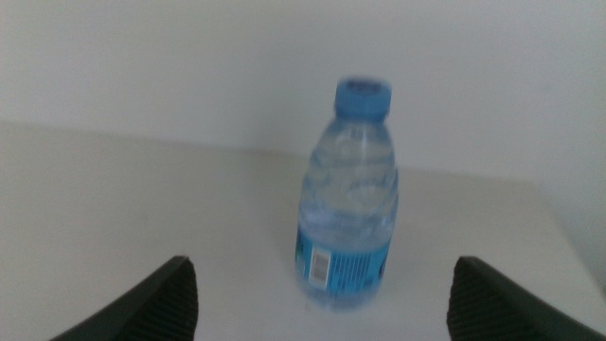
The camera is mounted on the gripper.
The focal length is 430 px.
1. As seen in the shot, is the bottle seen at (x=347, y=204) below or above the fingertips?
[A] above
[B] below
A
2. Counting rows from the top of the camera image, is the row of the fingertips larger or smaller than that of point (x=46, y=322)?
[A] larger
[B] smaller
B
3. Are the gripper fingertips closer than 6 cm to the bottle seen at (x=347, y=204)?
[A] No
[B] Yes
A
